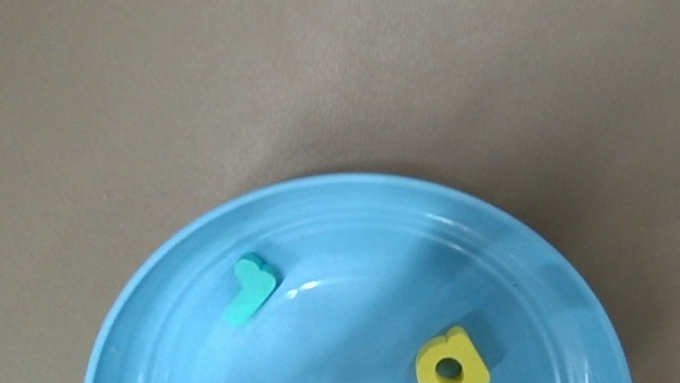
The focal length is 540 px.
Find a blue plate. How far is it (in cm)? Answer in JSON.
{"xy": [388, 261], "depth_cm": 19.7}
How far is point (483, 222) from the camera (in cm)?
18.0
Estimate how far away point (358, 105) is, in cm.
19.1
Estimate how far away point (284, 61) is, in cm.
18.9
